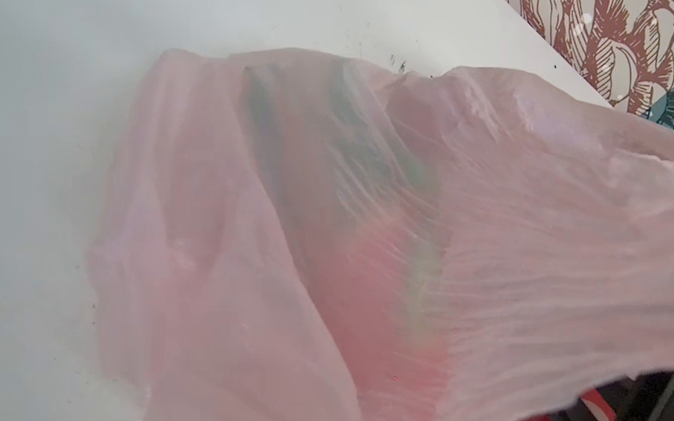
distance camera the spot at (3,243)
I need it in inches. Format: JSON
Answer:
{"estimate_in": 8.1}
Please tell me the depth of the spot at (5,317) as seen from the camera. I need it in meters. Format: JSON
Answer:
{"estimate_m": 0.193}
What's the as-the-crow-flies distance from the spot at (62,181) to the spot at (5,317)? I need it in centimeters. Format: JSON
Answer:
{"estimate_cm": 5.8}
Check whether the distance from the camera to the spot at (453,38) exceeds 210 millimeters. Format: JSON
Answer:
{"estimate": true}
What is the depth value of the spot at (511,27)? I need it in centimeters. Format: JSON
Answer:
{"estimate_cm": 51.4}
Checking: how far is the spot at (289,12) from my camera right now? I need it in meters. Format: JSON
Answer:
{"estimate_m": 0.353}
